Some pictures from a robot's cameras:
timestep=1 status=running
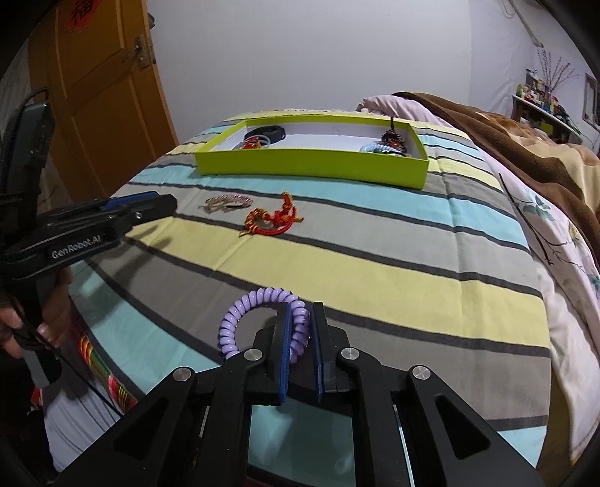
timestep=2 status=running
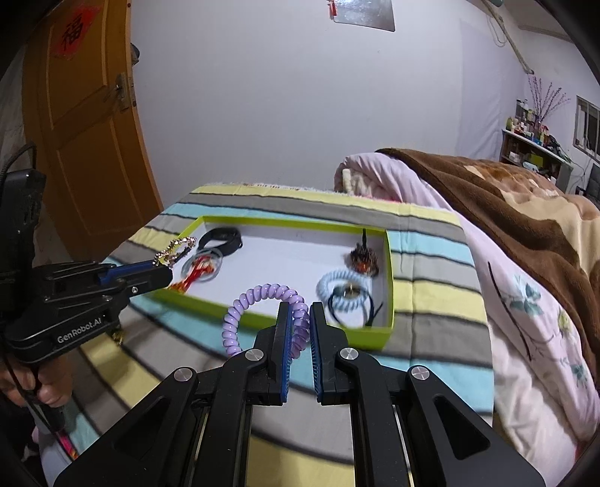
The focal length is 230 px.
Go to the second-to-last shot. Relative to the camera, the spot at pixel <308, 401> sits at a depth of ten centimetres.
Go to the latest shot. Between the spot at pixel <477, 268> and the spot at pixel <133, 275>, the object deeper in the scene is the spot at pixel <477, 268>.
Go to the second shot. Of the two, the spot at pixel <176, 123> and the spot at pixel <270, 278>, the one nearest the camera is the spot at pixel <270, 278>.
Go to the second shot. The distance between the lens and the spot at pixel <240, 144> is one hundred seventeen centimetres.
